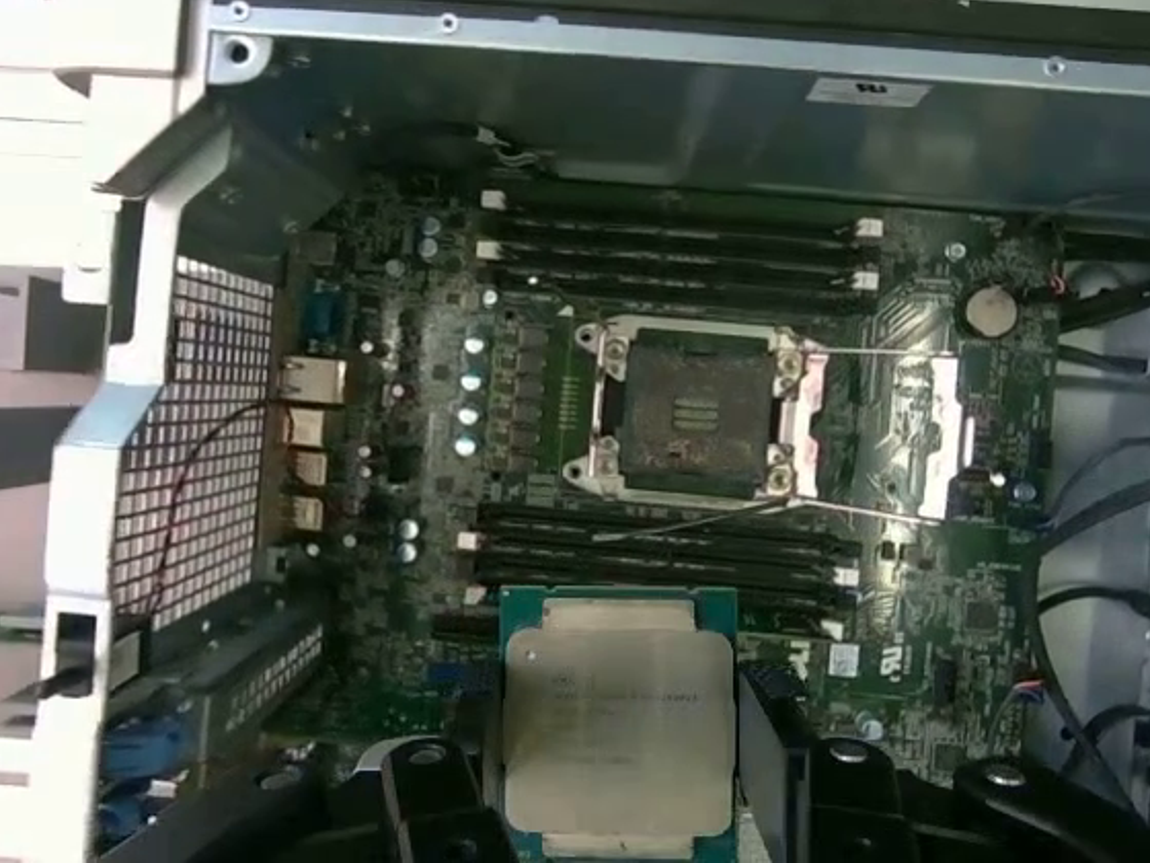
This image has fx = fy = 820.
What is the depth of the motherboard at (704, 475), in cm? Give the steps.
Physical span ~ 30.2 cm
Endpoints: (297, 454), (1044, 494)
Span in the image = sqrt((1044 - 297)**2 + (494 - 454)**2) = 748 px
Depth = focal length * physical span / span in the image = 820 * 30.2 / 748 = 33.1 cm
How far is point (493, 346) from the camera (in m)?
0.339
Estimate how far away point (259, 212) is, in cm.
25.1
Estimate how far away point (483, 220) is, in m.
0.325
